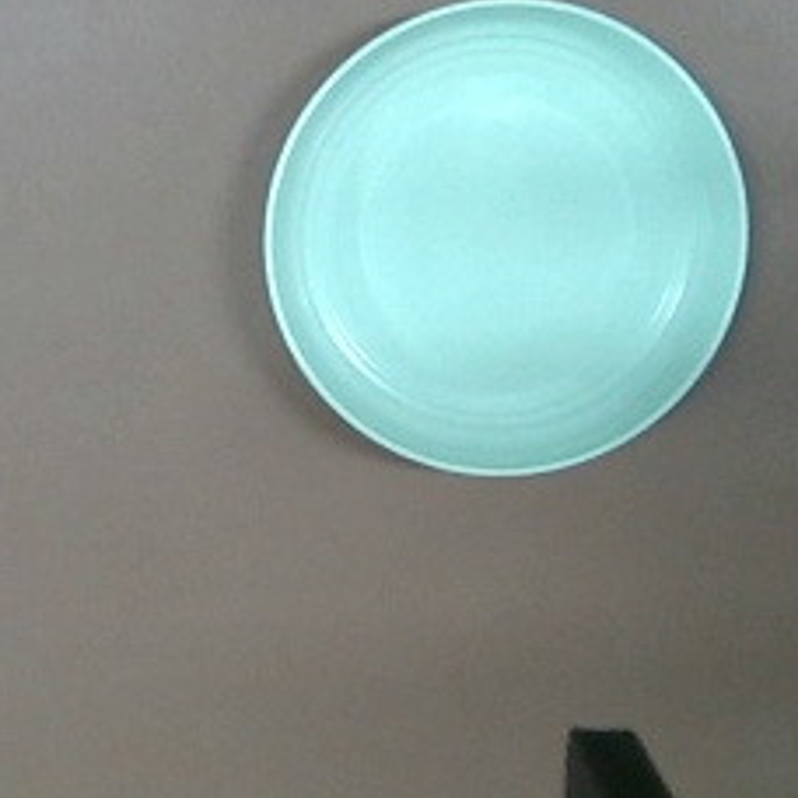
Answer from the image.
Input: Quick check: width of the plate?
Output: ~18.6 centimeters
